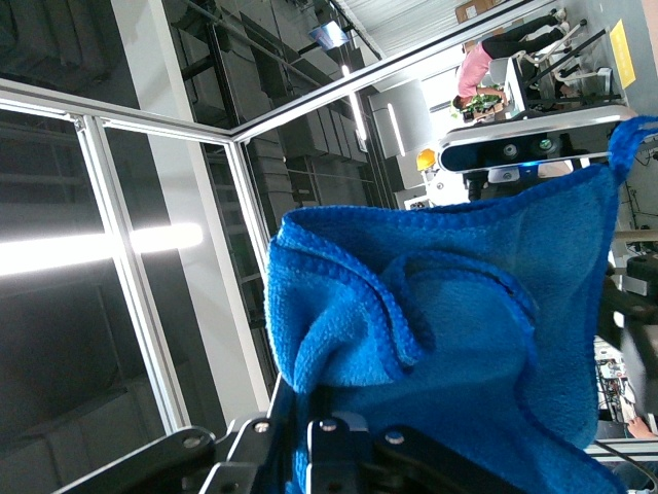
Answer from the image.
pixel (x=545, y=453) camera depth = 5.0 inches.
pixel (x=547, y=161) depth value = 8.9 inches.
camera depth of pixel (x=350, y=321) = 4.9 inches.
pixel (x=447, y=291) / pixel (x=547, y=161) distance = 5.7 inches.
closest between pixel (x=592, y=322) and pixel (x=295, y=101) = Pixel (x=592, y=322).
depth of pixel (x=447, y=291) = 5.1 inches.
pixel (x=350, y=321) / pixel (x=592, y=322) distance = 3.5 inches.
